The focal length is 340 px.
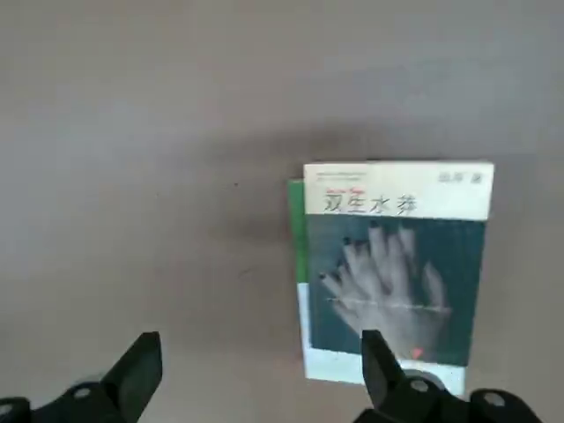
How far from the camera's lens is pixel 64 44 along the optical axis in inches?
16.39

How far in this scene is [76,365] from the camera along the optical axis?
0.56 meters

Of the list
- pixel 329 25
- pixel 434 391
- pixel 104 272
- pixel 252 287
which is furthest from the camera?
pixel 104 272

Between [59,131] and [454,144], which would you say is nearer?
[454,144]

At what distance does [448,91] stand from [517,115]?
69mm

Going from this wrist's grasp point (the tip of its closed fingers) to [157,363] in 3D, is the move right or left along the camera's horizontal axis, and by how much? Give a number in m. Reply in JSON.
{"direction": "left", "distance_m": 0.044}

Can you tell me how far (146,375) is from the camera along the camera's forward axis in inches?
5.00

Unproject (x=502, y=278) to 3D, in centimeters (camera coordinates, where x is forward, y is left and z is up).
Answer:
(37.1, -24.1, -7.1)

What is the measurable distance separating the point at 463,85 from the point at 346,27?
0.421 ft

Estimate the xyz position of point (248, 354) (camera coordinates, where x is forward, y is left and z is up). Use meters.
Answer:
(0.471, 0.049, -0.196)

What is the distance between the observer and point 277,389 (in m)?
0.47

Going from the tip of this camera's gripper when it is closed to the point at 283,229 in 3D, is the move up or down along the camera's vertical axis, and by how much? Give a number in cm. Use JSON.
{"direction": "up", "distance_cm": 3.5}

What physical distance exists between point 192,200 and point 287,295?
171mm

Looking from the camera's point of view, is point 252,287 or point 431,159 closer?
point 431,159

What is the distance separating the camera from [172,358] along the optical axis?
50.4cm

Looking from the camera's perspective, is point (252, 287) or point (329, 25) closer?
point (329, 25)

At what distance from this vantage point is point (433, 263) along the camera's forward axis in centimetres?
32.8

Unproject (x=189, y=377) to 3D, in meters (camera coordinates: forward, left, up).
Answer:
(0.506, 0.139, -0.246)

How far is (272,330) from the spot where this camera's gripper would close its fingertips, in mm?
314

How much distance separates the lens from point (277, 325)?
44.9cm

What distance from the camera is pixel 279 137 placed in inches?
15.20

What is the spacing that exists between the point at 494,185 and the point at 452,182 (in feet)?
0.28

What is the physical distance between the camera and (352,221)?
13.27 inches

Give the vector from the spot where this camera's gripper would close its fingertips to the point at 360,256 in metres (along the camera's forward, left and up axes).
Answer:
(0.191, -0.087, 0.010)

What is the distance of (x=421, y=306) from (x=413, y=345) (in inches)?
1.84

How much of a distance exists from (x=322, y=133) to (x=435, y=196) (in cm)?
13.8

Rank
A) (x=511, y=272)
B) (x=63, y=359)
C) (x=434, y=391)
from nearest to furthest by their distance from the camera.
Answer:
(x=434, y=391) → (x=511, y=272) → (x=63, y=359)
